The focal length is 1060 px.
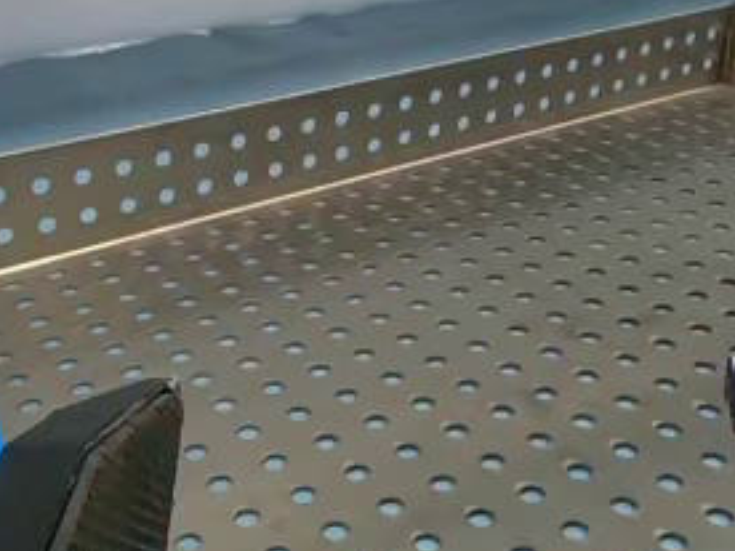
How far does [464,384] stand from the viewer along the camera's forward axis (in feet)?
0.96

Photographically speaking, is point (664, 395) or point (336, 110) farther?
point (336, 110)

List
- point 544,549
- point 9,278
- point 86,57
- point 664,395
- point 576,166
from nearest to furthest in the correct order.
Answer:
point 544,549, point 664,395, point 9,278, point 576,166, point 86,57

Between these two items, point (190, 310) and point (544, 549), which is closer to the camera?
point (544, 549)

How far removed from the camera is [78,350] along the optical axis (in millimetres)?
304

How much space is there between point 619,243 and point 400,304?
86mm

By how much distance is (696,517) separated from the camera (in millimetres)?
240

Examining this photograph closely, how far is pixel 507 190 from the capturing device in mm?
401

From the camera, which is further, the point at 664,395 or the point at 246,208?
the point at 246,208

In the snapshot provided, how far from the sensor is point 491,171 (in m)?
0.42

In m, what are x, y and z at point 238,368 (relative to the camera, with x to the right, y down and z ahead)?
(-0.036, 0.026, 0.296)

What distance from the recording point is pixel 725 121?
1.524 feet

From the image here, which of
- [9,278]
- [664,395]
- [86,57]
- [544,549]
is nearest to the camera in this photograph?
[544,549]

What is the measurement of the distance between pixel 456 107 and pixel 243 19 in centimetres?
21.2

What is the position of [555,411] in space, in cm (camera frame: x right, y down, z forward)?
(4.9, 3.6, 27.6)

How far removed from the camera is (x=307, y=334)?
0.31 metres

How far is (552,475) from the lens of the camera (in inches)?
10.03

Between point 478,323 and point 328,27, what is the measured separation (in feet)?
1.01

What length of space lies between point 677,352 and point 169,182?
0.18 m

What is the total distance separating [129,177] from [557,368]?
0.548ft

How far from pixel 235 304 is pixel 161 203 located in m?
0.07

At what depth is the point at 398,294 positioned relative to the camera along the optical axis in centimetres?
33.3

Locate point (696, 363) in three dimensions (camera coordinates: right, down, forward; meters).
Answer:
(0.093, 0.025, 0.297)
